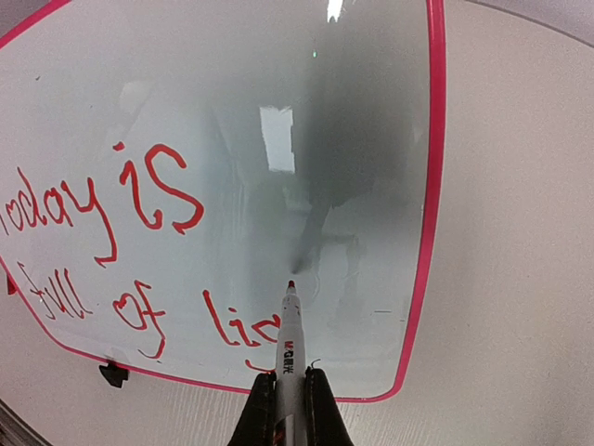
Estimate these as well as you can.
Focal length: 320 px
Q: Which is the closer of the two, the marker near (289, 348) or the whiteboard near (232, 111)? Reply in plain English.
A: In the comparison between the marker near (289, 348) and the whiteboard near (232, 111), the closer to the camera is the marker.
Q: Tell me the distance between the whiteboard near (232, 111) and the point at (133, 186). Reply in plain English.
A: The point at (133, 186) lies at a distance from the whiteboard near (232, 111) of about 6.8 cm.
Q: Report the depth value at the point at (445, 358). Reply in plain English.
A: In camera coordinates, the point at (445, 358) has a depth of 23.6 cm.
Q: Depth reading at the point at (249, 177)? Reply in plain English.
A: Measured from the camera, the point at (249, 177) is 14.0 cm away.
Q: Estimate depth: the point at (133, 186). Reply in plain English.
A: In this image, the depth of the point at (133, 186) is roughly 15.0 cm.
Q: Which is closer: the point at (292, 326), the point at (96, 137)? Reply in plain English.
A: Measured from the camera, the closer of the point at (292, 326) and the point at (96, 137) is the point at (292, 326).
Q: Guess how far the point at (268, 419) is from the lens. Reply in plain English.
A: The photo places the point at (268, 419) at a depth of 6.8 cm.
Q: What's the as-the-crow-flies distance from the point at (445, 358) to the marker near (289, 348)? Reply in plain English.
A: The 3D distance between the point at (445, 358) and the marker near (289, 348) comes to 20.1 cm.
